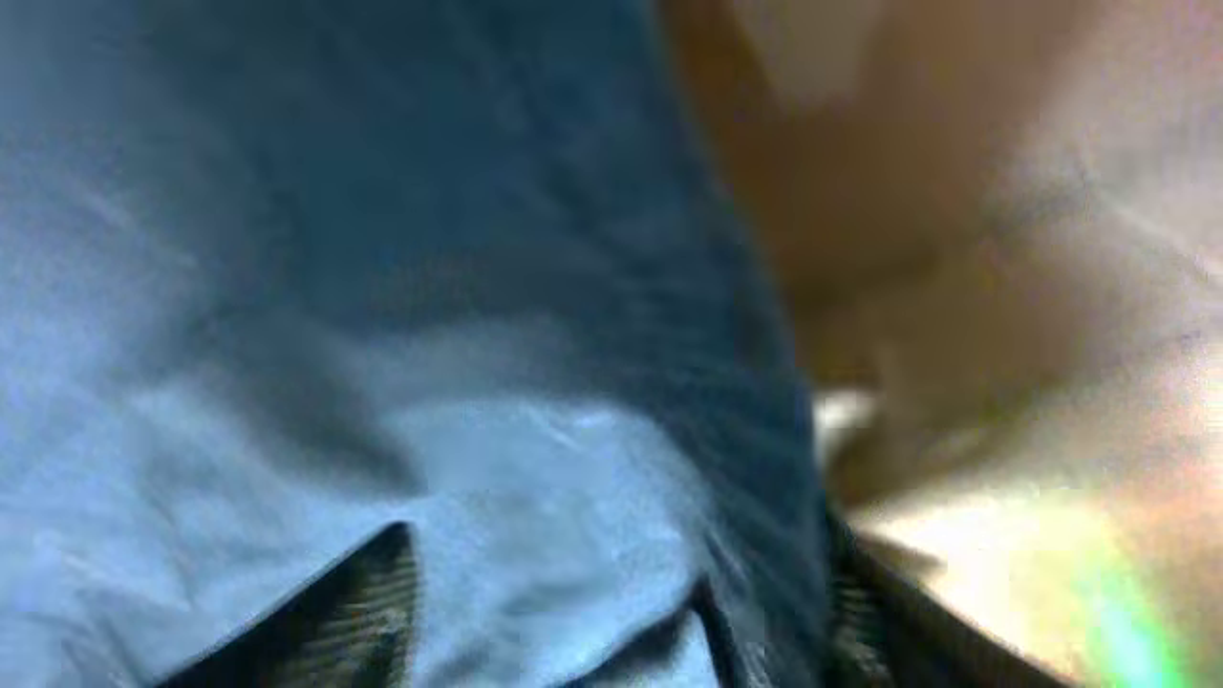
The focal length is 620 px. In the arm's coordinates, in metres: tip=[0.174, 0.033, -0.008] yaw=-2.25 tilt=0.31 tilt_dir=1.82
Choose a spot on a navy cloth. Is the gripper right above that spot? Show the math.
Navy cloth: at (388, 299)
Going straight down, the gripper lands at: (615, 522)
Gap right in the picture ≈ -0.031 m
Gap up in the picture ≈ 0.040 m
Picture right, in the arm's axes = (cos(yaw), sin(yaw)) = (cos(-2.25), sin(-2.25)) = (-0.628, -0.778)
Picture up, in the arm's axes = (-sin(yaw), cos(yaw)) = (0.778, -0.628)
Move = gap right × picture right + gap up × picture up = -0.031 × (-0.628, -0.778) + 0.040 × (0.778, -0.628) = (0.051, -0.001) m
New position = tip + move = (0.174, 0.033) + (0.051, -0.001) = (0.225, 0.032) m
Length of the move = √(0.051² + (-0.001)²) = 0.051 m
Lined up (within 0.02 m)? 0.051 ≥ 0.02, so no
